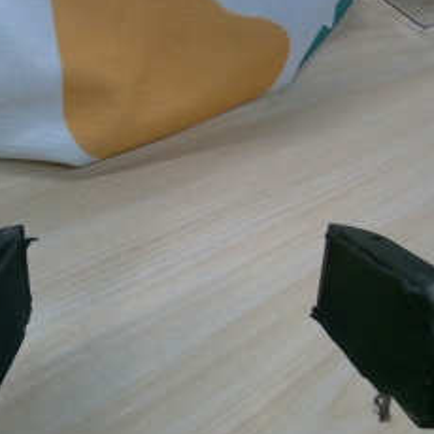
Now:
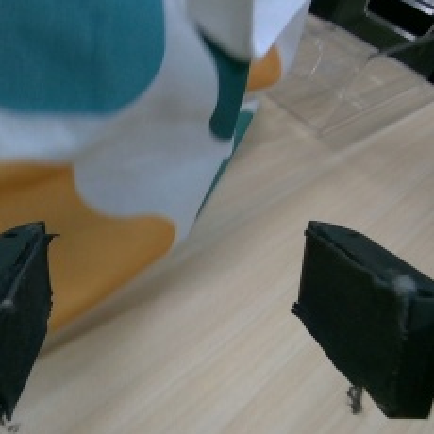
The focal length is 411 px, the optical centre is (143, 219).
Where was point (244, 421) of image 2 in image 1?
hidden
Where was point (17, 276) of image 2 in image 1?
on the gripper
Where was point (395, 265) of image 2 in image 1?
on the gripper
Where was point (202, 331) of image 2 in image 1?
[296, 179]
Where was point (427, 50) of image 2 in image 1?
out of view
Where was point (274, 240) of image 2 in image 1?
[373, 116]
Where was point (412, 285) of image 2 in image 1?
on the gripper
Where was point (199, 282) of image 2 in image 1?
[292, 136]
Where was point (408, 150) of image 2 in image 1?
out of view
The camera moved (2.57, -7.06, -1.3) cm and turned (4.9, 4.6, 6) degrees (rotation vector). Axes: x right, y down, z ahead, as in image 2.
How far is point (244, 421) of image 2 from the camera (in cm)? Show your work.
Match in image 1: hidden, so can't triangulate
Depth ~ 19.7 cm
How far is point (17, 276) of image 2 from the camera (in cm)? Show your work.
Match in image 1: it moves with the camera, so can't triangulate
Depth ~ 7.7 cm
